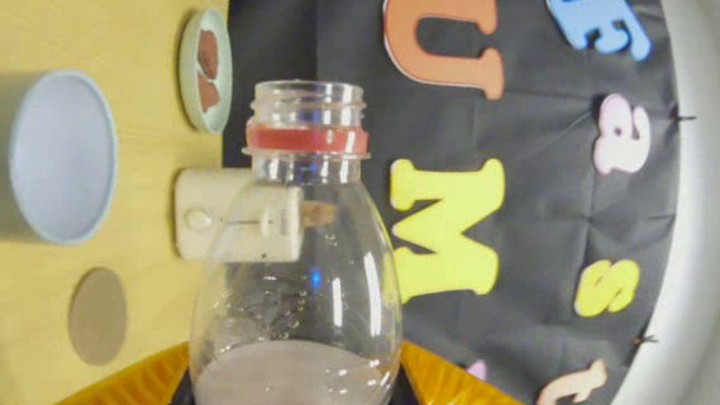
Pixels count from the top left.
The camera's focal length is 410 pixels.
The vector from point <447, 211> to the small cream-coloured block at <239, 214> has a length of 33.6in.
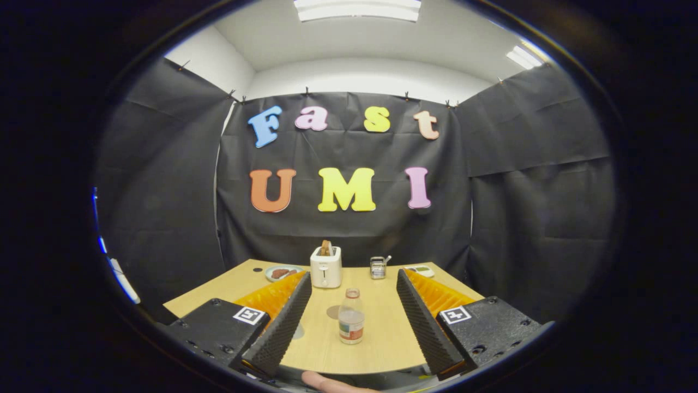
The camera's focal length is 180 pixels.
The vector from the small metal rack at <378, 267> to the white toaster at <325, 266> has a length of 10.2in.
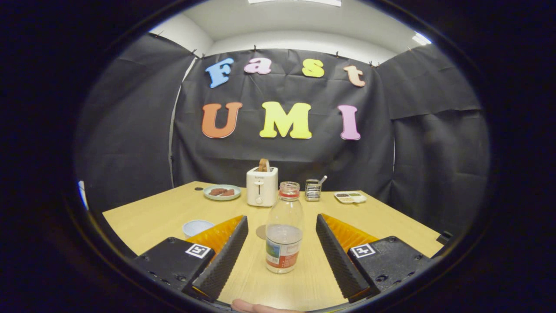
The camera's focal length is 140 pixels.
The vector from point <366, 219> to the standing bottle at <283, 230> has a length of 16.5in.
